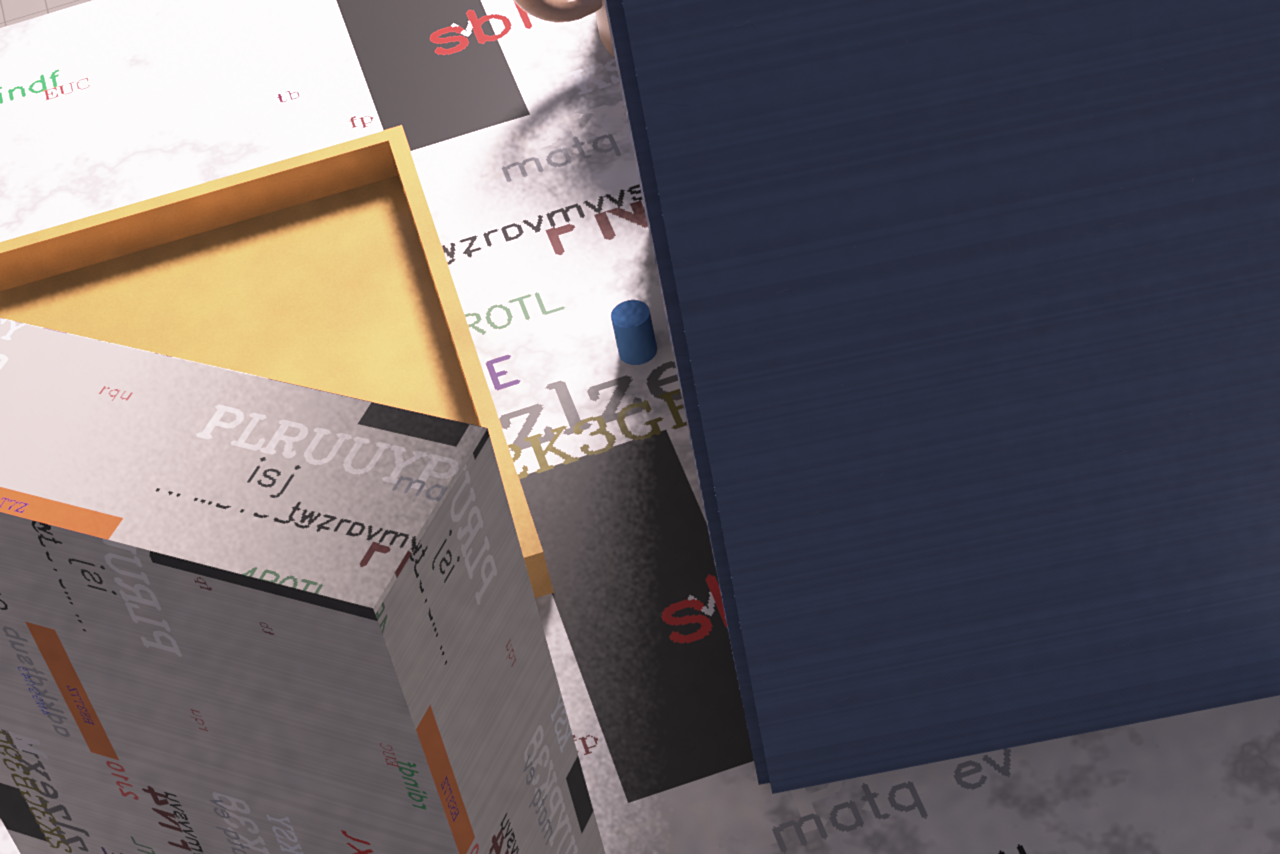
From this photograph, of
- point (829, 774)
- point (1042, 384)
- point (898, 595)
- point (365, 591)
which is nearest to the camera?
point (365, 591)

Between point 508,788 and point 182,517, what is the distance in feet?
0.396

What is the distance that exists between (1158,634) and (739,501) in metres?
0.146

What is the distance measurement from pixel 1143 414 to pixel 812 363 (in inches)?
3.76

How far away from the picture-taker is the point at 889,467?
697 millimetres

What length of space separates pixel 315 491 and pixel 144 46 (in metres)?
0.529

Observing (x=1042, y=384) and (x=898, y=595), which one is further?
(x=898, y=595)

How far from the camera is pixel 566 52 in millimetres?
1055

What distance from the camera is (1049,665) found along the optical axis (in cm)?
76.8

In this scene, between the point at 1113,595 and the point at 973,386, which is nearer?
the point at 973,386

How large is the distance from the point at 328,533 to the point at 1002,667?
0.243 m

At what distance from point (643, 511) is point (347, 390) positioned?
4.98 inches

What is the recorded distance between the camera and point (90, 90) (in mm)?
1084

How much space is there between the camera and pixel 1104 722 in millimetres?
792

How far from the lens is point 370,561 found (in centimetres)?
60.0

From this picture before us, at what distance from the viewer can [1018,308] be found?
66.1 centimetres

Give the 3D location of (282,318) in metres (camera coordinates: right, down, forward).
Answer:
(-0.132, -0.040, 0.968)

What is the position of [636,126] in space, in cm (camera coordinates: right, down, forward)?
(-0.1, -7.0, 60.8)

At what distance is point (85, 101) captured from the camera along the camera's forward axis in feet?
3.542

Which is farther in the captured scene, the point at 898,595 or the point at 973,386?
the point at 898,595

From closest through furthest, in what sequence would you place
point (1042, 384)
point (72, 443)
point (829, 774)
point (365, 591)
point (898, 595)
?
1. point (365, 591)
2. point (72, 443)
3. point (1042, 384)
4. point (898, 595)
5. point (829, 774)

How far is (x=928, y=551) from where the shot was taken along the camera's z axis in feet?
2.376

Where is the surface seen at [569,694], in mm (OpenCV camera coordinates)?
(-22, 85, 833)
